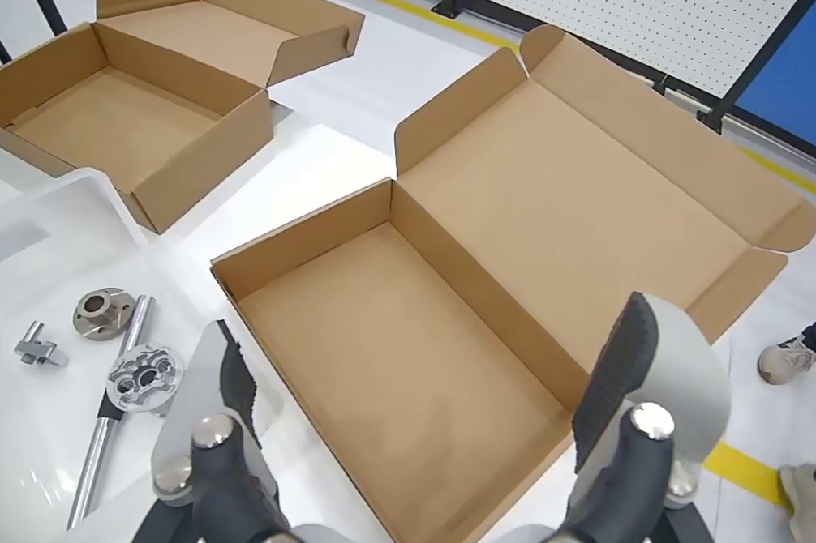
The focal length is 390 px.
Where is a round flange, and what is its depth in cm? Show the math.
Pixel: (105, 312)
Edge pixels: (88, 338), (117, 288)
Size in pixels = √((117 − 88)² + (338 − 288)²) = 58 px
Actual size ≈ 5.1 cm
Depth = focal length × actual size / size in pixels = 390 × 5.1 / 58 = 34.3 cm
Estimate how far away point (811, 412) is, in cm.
116.3
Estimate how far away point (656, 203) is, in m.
0.385
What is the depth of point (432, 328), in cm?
41.2
